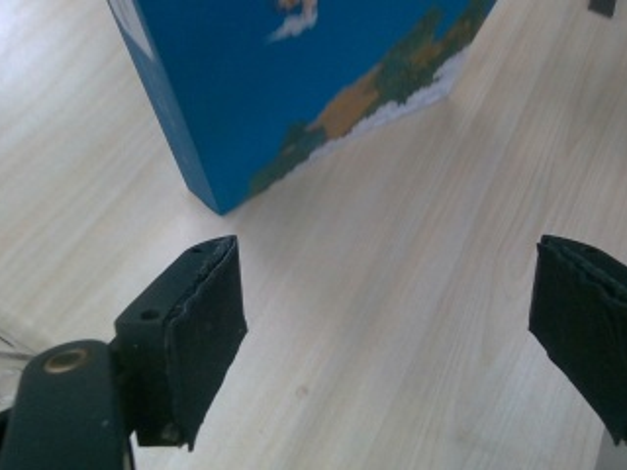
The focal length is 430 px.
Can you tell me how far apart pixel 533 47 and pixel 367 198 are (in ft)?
0.612

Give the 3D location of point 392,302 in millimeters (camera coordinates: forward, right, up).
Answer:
(231, 44, -37)

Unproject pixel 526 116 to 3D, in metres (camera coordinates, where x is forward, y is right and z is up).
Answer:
(0.283, 0.147, 0.082)

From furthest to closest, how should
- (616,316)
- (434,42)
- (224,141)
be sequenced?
(434,42)
(224,141)
(616,316)

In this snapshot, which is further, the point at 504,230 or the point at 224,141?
the point at 504,230

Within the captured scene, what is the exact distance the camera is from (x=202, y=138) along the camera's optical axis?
178 mm

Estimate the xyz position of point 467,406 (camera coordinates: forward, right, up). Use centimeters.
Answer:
(21.3, 8.0, -8.9)

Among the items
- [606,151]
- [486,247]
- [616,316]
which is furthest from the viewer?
[606,151]

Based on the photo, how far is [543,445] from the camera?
0.208m

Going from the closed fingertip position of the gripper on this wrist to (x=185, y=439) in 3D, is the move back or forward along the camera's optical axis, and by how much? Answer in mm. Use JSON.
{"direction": "back", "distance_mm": 45}

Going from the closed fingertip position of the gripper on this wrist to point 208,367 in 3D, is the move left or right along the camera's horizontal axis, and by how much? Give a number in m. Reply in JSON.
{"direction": "left", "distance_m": 0.037}

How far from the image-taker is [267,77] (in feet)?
0.561

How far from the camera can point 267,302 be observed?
227mm

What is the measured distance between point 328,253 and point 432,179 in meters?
0.082

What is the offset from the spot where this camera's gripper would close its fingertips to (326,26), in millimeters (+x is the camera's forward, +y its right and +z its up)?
(54, -13, 89)

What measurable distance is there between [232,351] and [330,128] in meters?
0.171

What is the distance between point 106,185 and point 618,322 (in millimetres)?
248

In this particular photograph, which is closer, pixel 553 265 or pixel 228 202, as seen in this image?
pixel 553 265

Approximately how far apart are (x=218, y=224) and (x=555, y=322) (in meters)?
0.191

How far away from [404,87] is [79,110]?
19.2 centimetres

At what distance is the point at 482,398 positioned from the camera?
21.5 centimetres

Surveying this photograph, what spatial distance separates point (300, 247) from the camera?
9.38 inches

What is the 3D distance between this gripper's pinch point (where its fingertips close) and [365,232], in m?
0.133

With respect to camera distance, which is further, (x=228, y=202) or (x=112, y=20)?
(x=112, y=20)

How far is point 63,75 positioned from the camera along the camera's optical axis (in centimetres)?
26.9

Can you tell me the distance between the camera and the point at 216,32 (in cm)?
13.9

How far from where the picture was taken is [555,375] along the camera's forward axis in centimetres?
22.1
